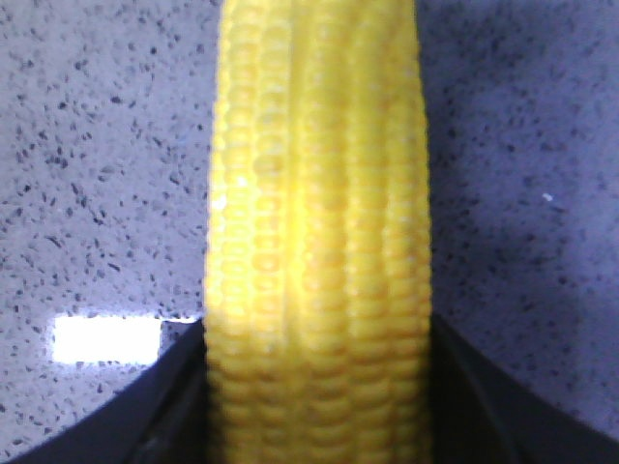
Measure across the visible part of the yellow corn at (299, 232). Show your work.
Actual size ≈ 4.2 cm
Edges: (208, 232), (428, 232)
Size in pixels = 428 − 208 = 220 px
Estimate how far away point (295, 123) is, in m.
0.08
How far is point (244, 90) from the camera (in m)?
0.09
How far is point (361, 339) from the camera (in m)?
0.08
